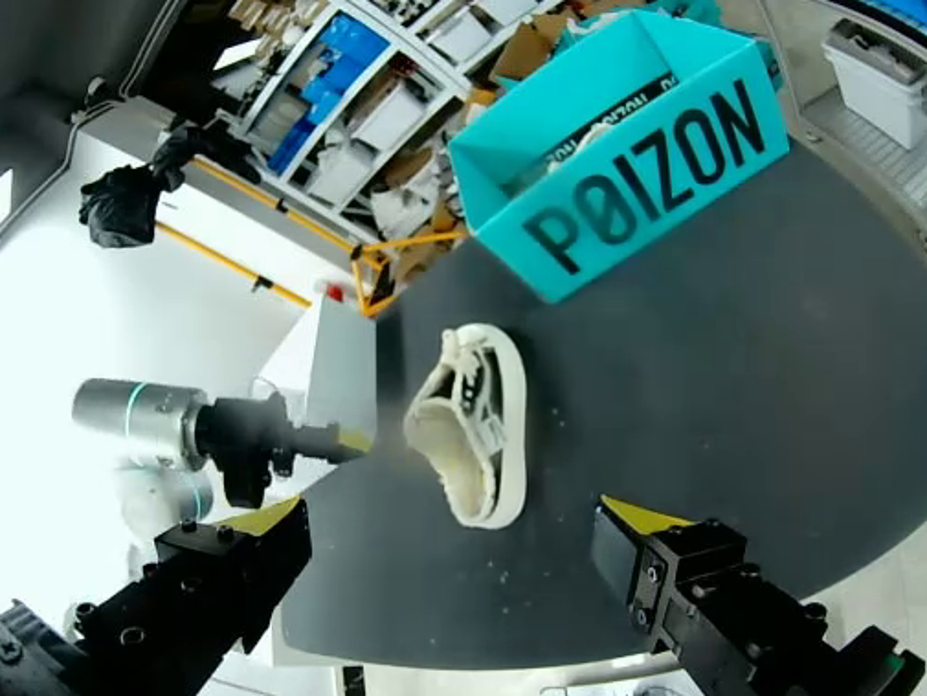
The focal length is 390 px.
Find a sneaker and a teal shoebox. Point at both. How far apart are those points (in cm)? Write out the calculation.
Sneaker: pixel (465, 415), depth: about 38.7 cm
Teal shoebox: pixel (558, 201), depth: about 35.8 cm
Gap in the image plane: about 23.7 cm
Depth gap = 38.7 - 35.8 = 2.9 cm
Straight-line distance = sqrt(gap in the image plane^2 + depth gap^2) = sqrt(23.7^2 + 2.9^2) = 23.9 cm
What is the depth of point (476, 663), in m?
0.347
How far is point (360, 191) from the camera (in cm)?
260.9
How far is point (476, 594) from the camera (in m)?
0.392
